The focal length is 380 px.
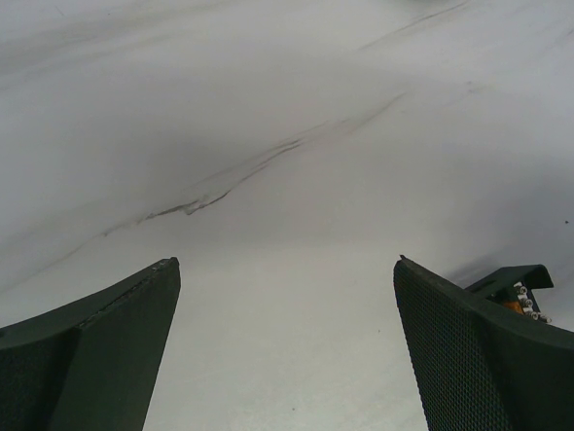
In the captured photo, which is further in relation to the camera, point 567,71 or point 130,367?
point 567,71

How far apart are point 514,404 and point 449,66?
12.51 inches

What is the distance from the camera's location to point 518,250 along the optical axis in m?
0.310

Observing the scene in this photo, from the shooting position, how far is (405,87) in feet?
1.002

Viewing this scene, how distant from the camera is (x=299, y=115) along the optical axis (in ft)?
0.894

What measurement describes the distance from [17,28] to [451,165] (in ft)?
1.029

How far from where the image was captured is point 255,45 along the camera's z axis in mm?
272

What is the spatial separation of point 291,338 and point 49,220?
160 mm

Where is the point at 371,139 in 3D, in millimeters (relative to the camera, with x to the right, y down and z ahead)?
(63, -57, 287)

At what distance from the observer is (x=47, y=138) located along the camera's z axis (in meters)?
0.222

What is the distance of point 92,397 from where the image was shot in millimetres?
89

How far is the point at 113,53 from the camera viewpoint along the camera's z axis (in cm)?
24.2

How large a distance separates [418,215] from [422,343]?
0.183 meters

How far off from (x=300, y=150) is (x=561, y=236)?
24.6 centimetres

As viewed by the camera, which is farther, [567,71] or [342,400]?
[567,71]

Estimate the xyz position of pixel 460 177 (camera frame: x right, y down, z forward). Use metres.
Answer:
(0.140, -0.030, 0.306)

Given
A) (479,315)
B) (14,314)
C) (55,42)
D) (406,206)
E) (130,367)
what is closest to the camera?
(479,315)

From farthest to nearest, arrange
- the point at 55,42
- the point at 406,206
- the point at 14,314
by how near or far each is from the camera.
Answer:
the point at 406,206 > the point at 55,42 > the point at 14,314

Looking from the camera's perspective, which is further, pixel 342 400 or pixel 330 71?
pixel 330 71

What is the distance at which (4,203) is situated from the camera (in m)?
0.210

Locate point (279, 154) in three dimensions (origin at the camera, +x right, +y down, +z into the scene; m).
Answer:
(-0.005, -0.042, 0.263)

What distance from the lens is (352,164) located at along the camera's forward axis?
27.8 centimetres

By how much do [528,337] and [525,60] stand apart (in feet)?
1.223
